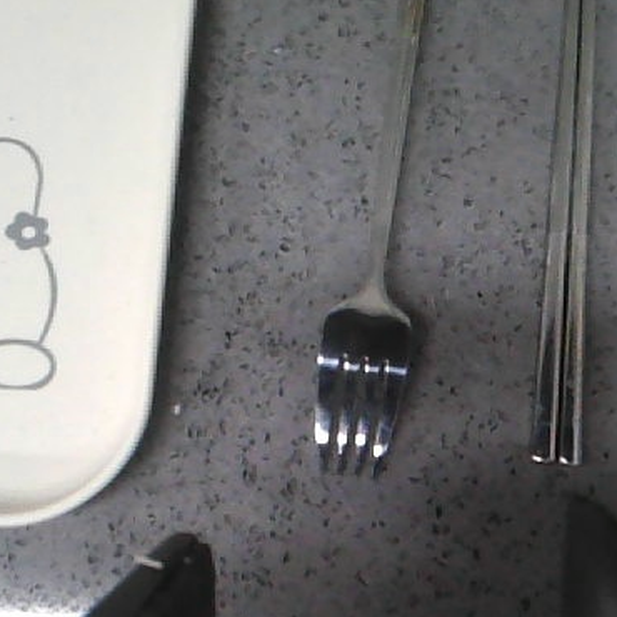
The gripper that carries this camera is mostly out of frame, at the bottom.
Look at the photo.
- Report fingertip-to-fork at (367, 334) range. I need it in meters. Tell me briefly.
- The gap is 0.109m.
